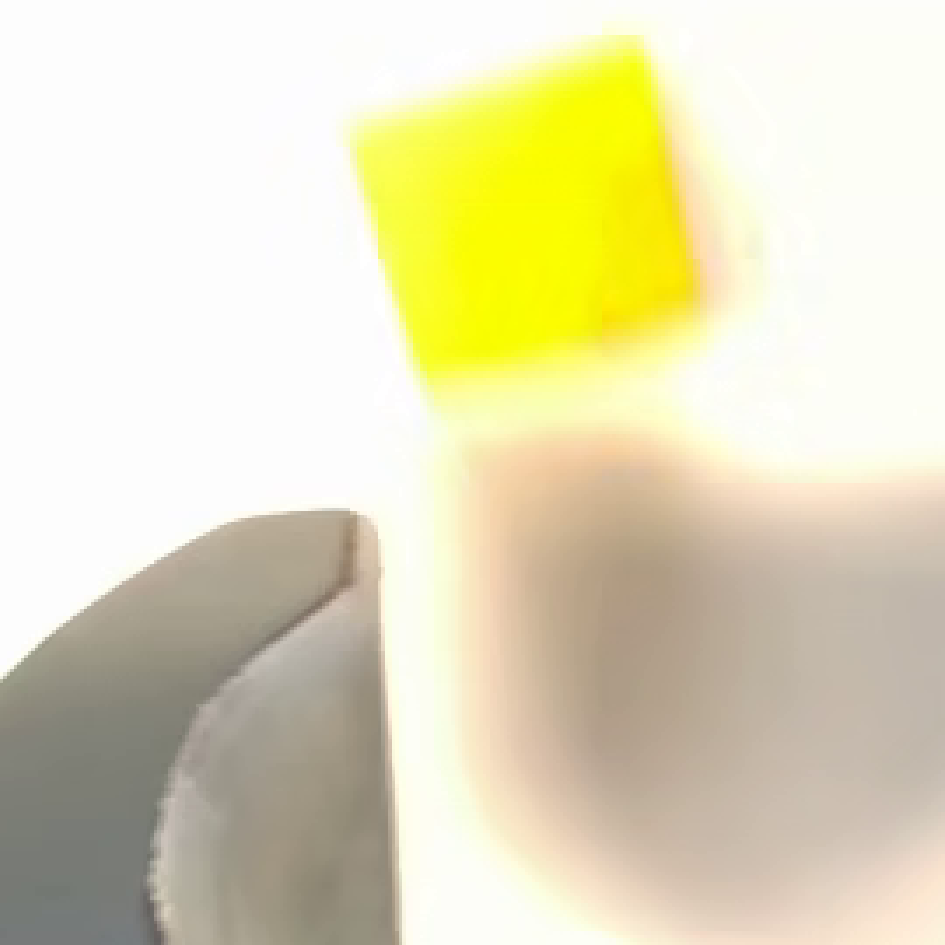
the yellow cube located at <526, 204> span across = 47 millimetres
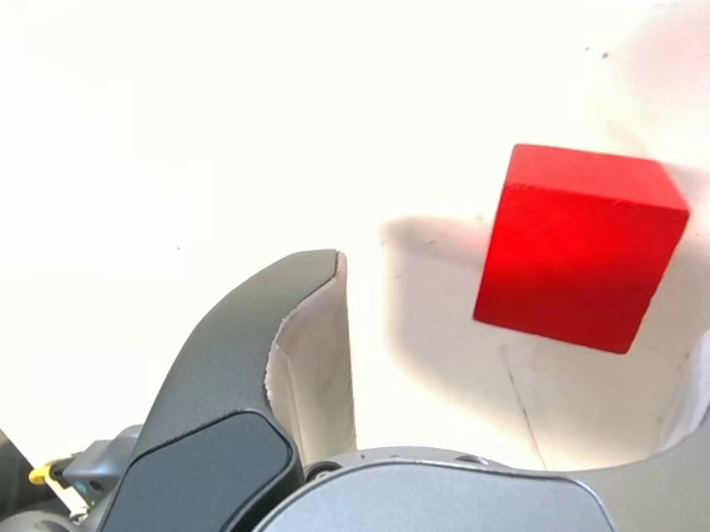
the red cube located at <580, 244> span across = 40 millimetres
